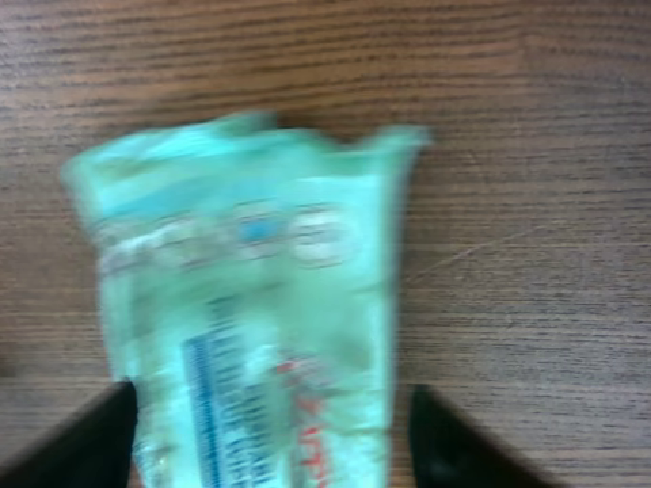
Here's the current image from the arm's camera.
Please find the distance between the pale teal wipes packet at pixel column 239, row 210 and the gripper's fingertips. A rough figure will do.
Roughly 0.04 m.
